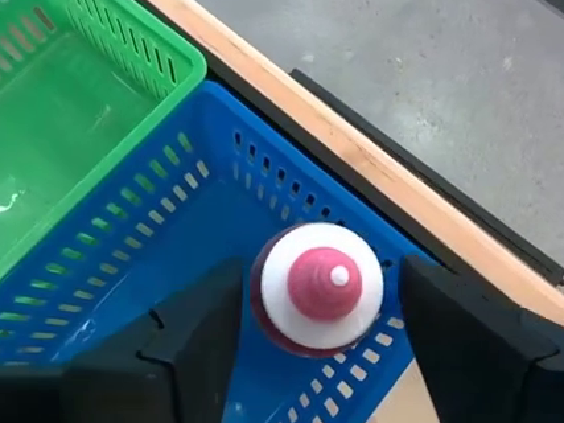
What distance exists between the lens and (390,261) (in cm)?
14.2

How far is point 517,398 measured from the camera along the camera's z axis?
0.061 meters

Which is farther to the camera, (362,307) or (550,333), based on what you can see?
(362,307)

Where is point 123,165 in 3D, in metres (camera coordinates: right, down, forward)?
(-0.052, -0.015, 0.142)

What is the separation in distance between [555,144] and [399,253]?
47.01 inches

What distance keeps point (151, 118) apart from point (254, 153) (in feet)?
0.127

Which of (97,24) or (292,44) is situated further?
(292,44)

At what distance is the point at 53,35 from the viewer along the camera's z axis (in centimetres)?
20.9

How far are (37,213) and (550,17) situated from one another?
143.8 cm

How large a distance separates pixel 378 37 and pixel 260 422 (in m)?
1.178

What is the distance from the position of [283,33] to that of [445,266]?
1113mm

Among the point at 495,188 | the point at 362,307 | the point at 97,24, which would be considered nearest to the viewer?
the point at 362,307

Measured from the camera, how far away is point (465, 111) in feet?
3.680

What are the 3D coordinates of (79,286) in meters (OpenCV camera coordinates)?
(-0.078, 0.029, 0.166)

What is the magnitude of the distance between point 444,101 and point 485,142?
151 mm

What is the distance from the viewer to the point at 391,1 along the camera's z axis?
1198mm

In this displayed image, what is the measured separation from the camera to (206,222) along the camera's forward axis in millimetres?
190

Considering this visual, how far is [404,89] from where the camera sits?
3.721 ft

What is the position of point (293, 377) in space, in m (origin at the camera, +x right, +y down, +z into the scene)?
(0.005, 0.067, 0.176)

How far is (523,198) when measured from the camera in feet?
3.498

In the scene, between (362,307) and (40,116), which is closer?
(362,307)

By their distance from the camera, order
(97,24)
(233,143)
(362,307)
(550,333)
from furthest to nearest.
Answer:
(97,24), (233,143), (362,307), (550,333)

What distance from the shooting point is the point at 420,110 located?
1121 mm
